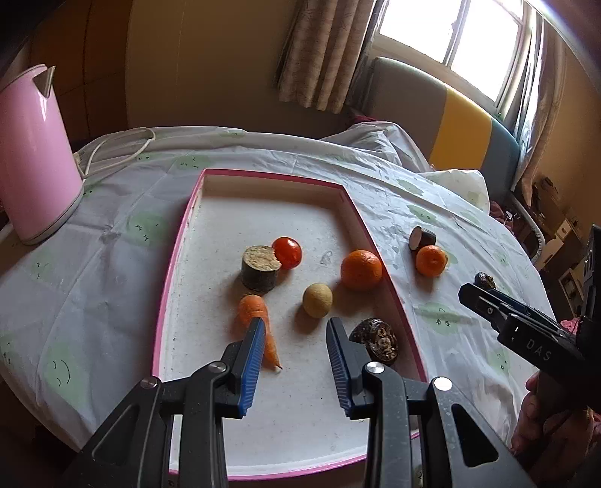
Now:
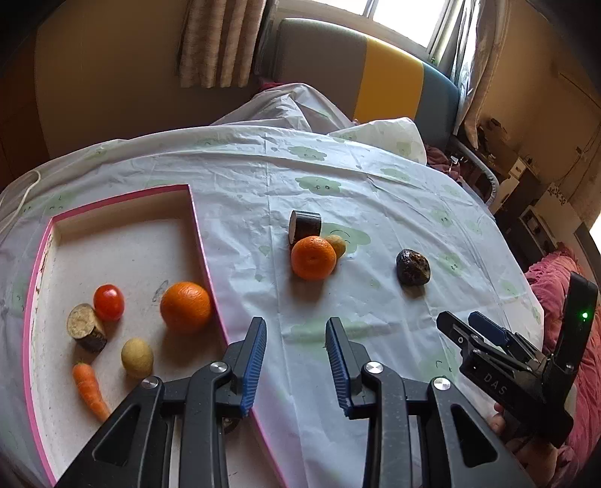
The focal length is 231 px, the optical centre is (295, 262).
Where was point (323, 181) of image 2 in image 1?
[424, 212]
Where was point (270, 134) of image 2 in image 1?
[382, 164]
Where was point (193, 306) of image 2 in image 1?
[372, 268]
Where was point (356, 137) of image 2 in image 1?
[437, 181]
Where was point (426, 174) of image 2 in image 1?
[490, 222]
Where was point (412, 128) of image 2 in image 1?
[481, 181]
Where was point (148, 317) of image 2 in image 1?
[317, 274]
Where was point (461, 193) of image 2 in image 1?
[515, 243]
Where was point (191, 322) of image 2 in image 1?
[371, 278]
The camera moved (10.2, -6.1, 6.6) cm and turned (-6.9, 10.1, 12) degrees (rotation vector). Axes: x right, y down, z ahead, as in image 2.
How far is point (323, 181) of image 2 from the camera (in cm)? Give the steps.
Same point in image 1: (424, 212)
Lens distortion: too large to triangulate
Estimated depth ~ 32.3 cm
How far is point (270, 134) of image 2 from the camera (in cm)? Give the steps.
Same point in image 1: (382, 164)
Lens distortion: too large to triangulate
Estimated depth ~ 37.4 cm
